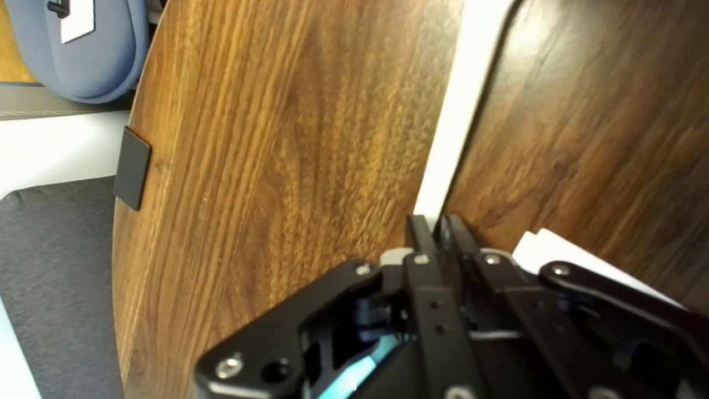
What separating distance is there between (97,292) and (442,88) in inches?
50.23

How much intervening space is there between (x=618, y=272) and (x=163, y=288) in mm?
267

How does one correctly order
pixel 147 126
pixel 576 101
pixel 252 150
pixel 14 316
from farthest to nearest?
1. pixel 14 316
2. pixel 147 126
3. pixel 252 150
4. pixel 576 101

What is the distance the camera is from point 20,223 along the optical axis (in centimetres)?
108.3

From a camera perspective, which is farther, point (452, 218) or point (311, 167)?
point (311, 167)

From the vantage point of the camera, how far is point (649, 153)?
13.6cm

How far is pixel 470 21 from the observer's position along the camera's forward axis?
0.15 metres

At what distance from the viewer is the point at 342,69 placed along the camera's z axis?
183 millimetres

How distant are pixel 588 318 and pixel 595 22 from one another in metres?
0.10

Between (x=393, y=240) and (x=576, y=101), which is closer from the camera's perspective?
(x=576, y=101)

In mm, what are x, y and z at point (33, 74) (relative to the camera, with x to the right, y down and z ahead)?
(-1134, -440, 1452)

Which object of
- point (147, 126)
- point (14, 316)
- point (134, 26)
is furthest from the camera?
point (134, 26)

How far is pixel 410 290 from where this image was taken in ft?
0.35

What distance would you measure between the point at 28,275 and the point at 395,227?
1.27m

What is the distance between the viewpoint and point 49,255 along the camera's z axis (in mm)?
1109

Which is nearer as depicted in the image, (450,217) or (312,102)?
(450,217)

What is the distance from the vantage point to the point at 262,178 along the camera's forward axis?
0.22 meters

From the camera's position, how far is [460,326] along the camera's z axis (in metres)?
0.09

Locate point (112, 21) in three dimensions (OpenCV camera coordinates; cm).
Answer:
(-72.1, -52.9, 122.5)

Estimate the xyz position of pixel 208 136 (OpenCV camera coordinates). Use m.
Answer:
(-0.083, -0.036, 0.232)

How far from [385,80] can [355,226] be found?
0.07m

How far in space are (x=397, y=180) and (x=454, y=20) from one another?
68 millimetres

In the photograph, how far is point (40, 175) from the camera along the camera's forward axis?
137.8 cm
